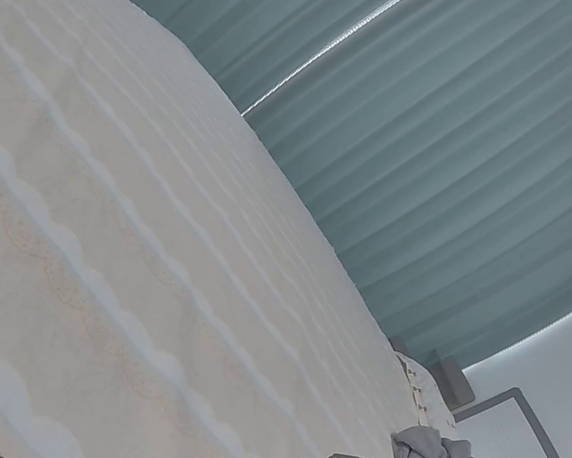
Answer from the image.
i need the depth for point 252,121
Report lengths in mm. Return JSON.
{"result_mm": 1593}
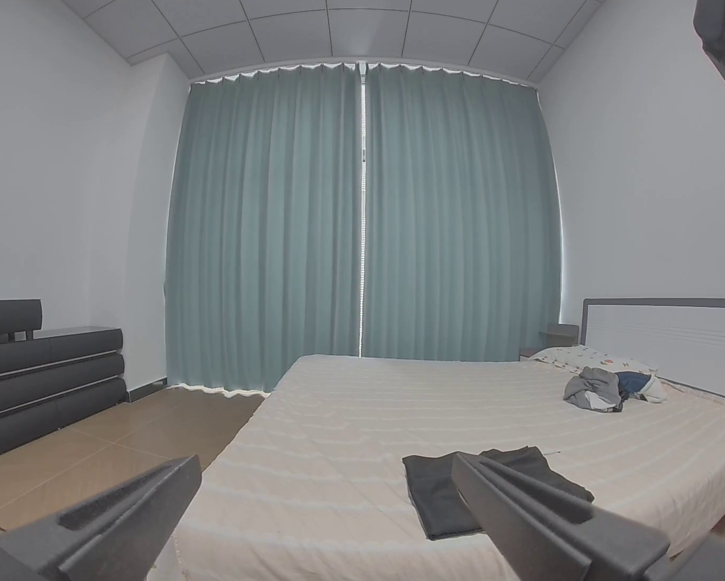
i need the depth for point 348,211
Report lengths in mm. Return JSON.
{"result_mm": 2066}
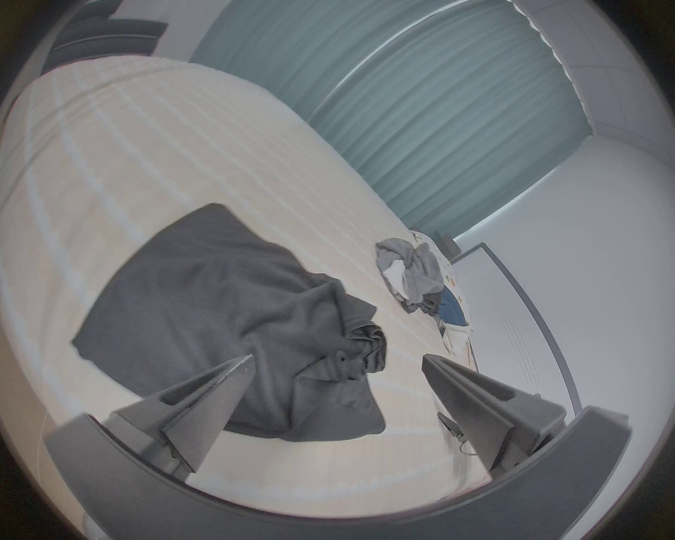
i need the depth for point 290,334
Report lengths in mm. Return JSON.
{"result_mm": 170}
